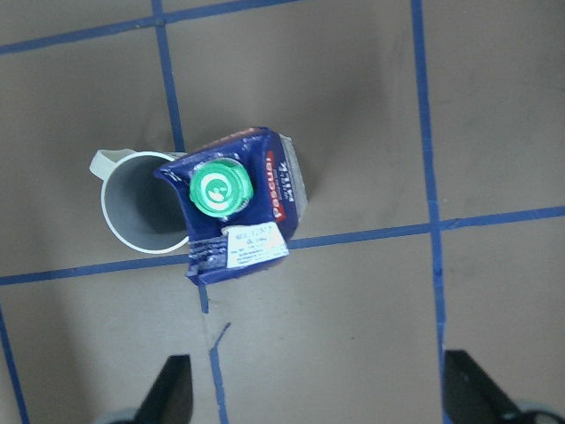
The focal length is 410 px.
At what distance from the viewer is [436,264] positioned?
415mm

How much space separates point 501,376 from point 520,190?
0.197m

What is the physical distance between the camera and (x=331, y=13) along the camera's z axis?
38.3 centimetres

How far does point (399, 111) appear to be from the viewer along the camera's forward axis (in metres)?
0.393

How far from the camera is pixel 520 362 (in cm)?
42.6

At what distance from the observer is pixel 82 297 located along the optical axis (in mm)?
451

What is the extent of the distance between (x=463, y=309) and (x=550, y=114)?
0.207 metres

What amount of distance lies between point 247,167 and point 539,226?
327mm

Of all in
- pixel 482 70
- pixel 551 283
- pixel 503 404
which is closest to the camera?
pixel 503 404

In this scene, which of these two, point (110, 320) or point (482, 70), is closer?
point (482, 70)

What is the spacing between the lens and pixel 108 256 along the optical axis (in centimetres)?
44.1

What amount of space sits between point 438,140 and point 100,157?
30.5 centimetres

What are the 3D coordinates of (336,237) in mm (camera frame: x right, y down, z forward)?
(55, 26, 419)

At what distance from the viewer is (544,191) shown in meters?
0.395

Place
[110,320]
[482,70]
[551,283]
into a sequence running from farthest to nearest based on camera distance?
[110,320] > [551,283] > [482,70]

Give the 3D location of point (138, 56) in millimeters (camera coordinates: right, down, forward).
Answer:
(-141, -152, 403)

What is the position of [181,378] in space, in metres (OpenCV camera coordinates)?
(-0.032, 0.053, 0.132)

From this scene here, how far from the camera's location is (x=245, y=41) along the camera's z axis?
393 mm

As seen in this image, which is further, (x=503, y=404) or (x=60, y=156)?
(x=60, y=156)

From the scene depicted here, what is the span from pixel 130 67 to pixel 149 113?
0.048 meters

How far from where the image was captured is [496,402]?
0.110 m

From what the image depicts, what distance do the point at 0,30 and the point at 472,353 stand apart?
58.3 cm
